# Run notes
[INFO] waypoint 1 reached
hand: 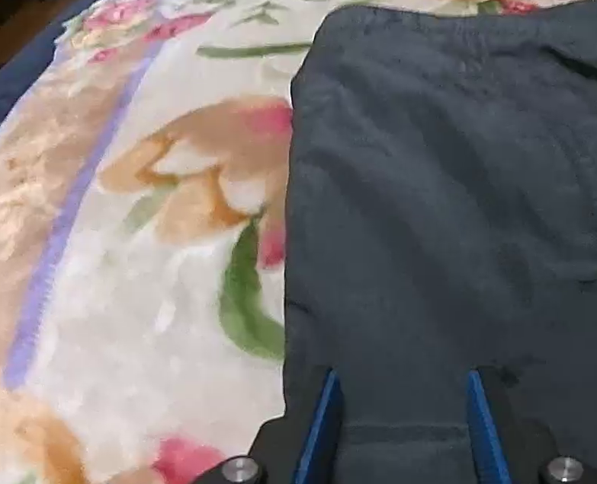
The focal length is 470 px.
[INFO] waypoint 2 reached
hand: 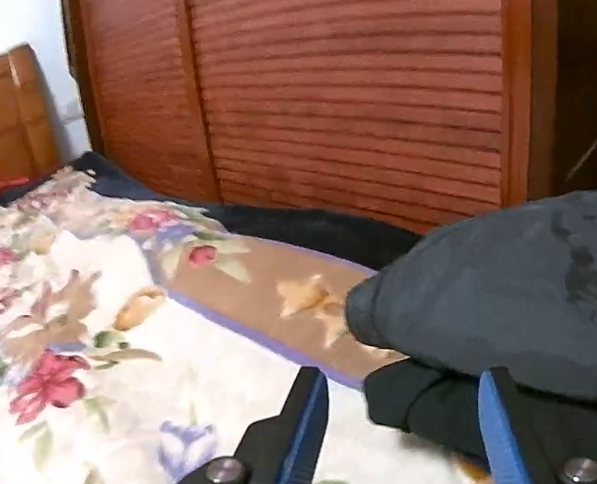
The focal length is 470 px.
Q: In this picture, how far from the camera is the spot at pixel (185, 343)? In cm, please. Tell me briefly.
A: Roughly 57.6 cm from the viewpoint.
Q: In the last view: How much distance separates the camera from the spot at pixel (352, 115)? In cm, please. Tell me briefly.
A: 68.2 cm from the camera.
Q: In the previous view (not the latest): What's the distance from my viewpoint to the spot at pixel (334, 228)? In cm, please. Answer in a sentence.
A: I'd say 16.1 cm.
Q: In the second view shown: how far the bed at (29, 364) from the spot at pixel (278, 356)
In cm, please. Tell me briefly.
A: Roughly 40.7 cm.
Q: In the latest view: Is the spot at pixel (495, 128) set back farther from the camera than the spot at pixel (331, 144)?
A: no
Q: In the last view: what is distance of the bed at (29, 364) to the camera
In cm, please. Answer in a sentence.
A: The depth is 60.9 cm.
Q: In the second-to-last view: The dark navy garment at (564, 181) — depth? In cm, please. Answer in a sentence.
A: That's 15.2 cm.
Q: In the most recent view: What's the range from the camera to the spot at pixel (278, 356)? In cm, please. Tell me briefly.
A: 51.4 cm, roughly.
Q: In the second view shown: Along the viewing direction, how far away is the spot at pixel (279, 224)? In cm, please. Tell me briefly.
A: About 74.5 cm from the camera.
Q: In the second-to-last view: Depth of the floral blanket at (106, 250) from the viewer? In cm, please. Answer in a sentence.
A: It's about 22.7 cm away.
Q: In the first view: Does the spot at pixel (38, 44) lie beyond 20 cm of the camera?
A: yes
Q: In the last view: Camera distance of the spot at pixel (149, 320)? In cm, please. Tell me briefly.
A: Somewhere near 62.6 cm.
